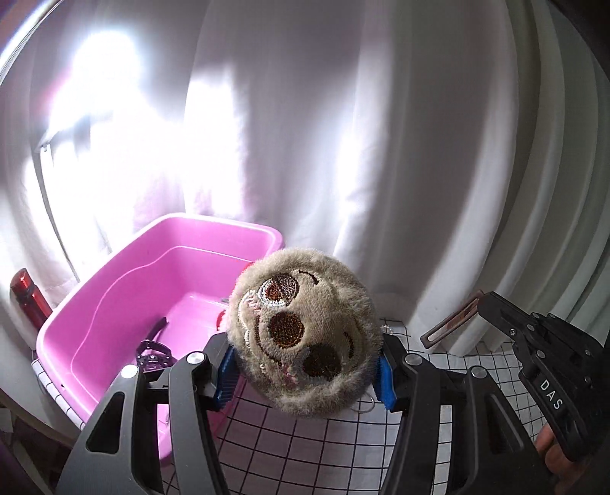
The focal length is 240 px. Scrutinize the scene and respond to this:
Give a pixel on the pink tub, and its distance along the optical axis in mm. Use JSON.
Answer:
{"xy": [153, 274], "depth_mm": 363}

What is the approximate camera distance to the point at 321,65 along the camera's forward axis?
255 mm

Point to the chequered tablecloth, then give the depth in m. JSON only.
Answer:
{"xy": [286, 438], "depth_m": 0.265}

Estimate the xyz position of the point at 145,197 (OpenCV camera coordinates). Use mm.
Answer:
(-280, -100, 330)

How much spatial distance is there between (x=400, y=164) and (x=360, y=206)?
0.093 m

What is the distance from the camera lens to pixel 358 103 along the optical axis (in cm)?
22.3

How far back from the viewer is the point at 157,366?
0.286 m

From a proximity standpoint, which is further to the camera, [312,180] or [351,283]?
[312,180]

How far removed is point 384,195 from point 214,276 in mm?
337

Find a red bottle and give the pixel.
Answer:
[29, 301]

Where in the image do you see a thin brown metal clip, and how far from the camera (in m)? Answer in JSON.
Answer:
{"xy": [452, 326], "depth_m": 0.165}

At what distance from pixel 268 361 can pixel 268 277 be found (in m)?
0.034

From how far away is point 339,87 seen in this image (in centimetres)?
27.6

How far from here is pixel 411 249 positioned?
1.236ft

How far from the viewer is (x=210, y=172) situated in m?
0.337

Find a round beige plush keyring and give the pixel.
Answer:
[301, 331]

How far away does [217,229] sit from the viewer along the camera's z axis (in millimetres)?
381

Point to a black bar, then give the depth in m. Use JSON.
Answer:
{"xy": [158, 328], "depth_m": 0.371}

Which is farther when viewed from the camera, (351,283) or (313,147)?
(313,147)

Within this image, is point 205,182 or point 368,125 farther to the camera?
point 205,182

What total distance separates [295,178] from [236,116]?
14.3cm

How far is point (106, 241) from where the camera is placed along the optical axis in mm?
469

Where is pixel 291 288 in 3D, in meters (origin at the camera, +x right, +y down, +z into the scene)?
(-0.005, 0.013, 0.090)
